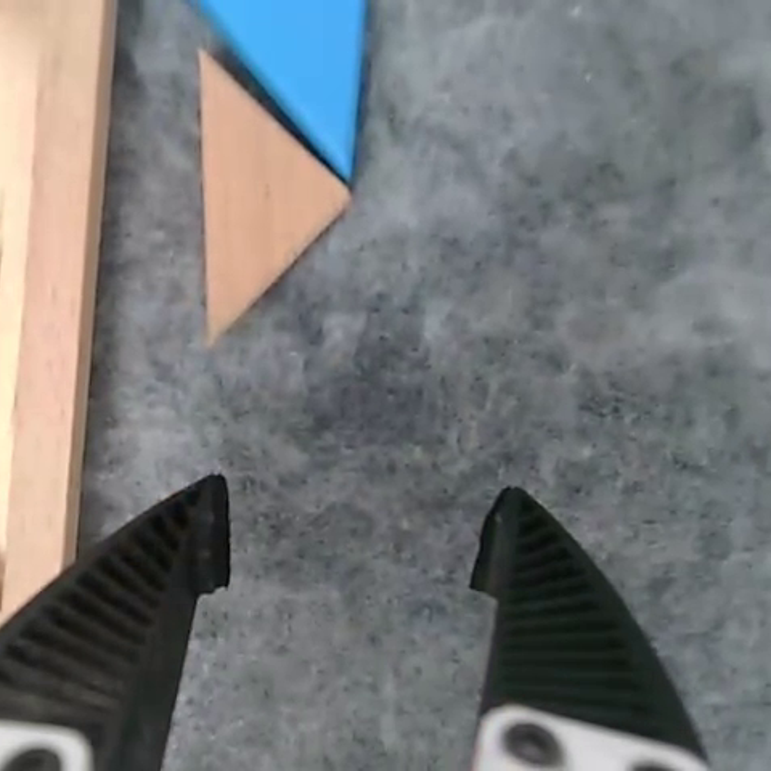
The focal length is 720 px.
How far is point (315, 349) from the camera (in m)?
0.131
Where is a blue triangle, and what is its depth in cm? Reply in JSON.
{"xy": [302, 57], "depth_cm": 11.8}
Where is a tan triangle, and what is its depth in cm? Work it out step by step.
Pixel: (256, 209)
Opposite edges: (203, 197), (351, 194)
Size in pixels = sqrt((351 - 203)^2 + (197 - 194)^2) = 148 px
Real size: about 2.5 cm
Distance = focal length * real size / size in pixels = 720 * 2.5 / 148 = 12.2 cm
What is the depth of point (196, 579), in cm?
11.3
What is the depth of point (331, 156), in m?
0.121
